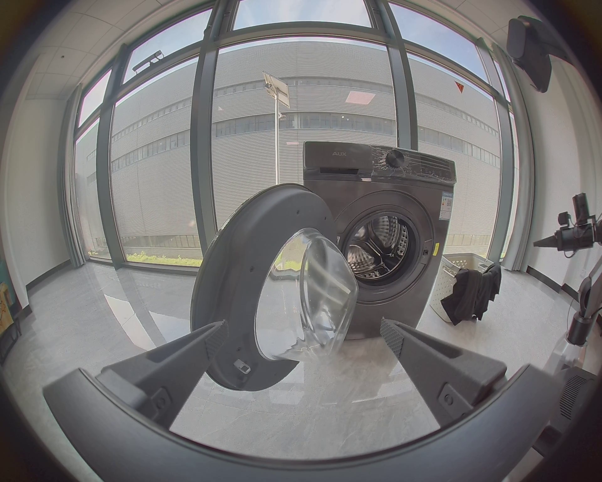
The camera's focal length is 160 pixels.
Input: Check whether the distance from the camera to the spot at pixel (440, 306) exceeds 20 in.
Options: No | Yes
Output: Yes
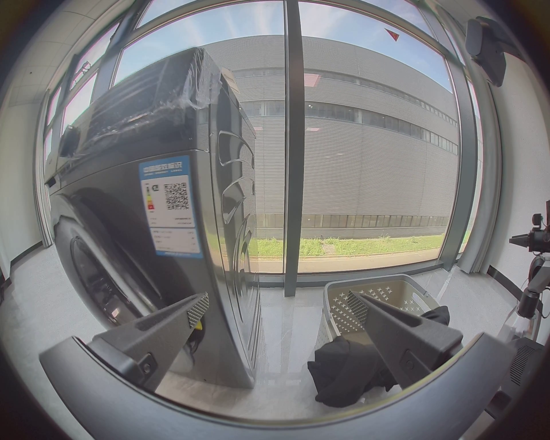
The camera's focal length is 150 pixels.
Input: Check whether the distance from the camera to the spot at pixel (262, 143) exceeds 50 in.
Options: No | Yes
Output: No
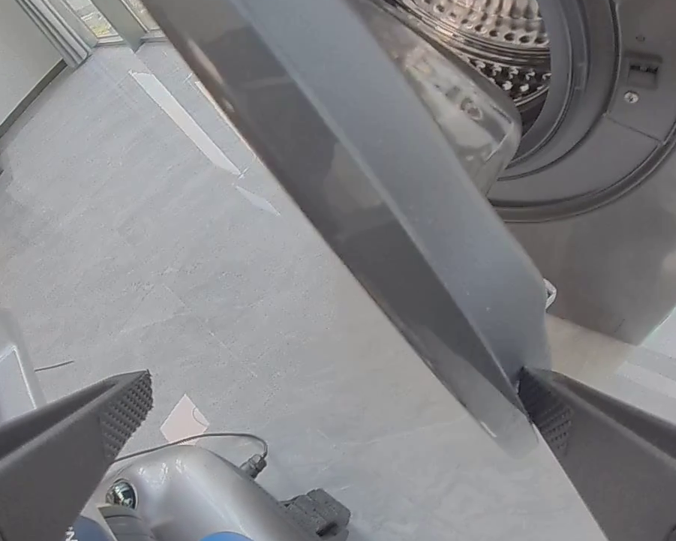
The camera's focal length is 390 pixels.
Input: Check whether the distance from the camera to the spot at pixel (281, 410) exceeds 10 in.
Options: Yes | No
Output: Yes
